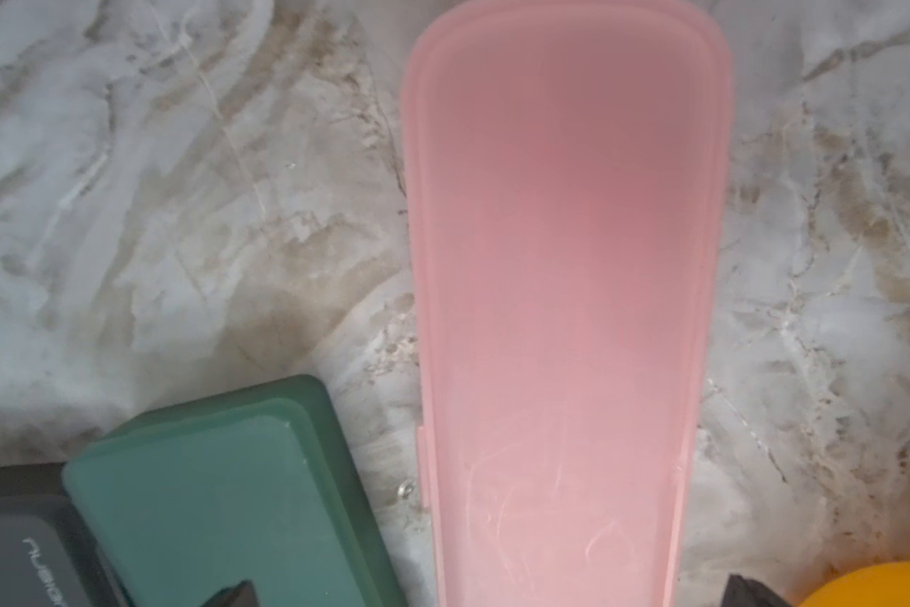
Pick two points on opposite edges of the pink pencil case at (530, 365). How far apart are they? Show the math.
True size ≈ 8.0 cm
Opposite edges: (420, 365), (705, 365)
Size in the image = 705 − 420 = 285 px
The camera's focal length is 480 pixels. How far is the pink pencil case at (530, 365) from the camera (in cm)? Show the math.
Depth = focal length × true size ÷ size in the image = 480 × 8.0 ÷ 285 = 13.5 cm
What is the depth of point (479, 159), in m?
0.112
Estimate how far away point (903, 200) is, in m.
0.126
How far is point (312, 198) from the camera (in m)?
0.129
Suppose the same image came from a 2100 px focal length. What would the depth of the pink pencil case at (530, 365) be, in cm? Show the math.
Depth = focal length × true size ÷ size in the image = 2100 × 8.0 ÷ 285 = 58.9 cm
